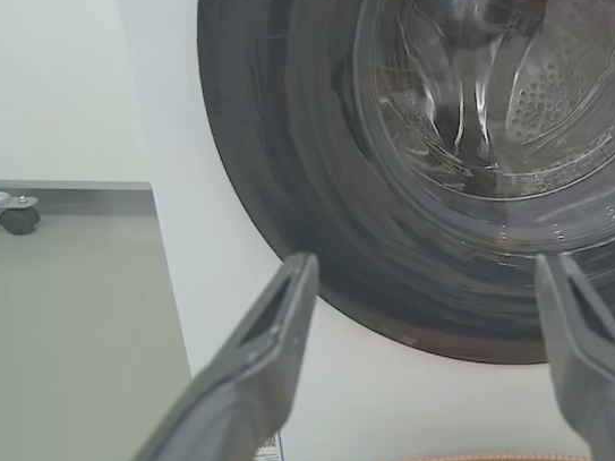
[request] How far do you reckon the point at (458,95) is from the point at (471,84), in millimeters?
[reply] 14 mm
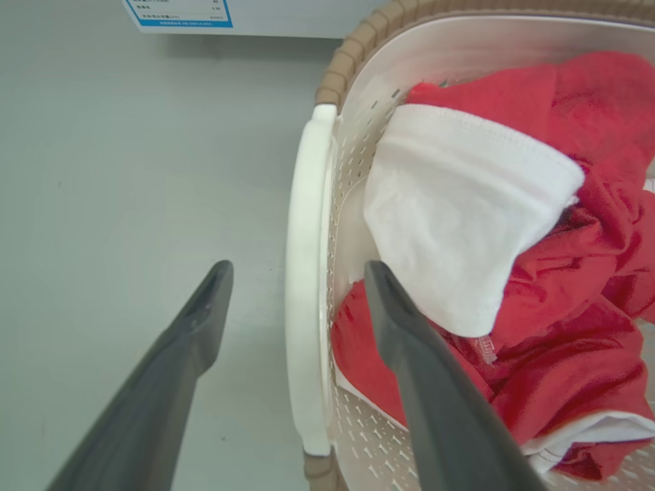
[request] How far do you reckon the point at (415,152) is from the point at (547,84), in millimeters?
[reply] 68 mm
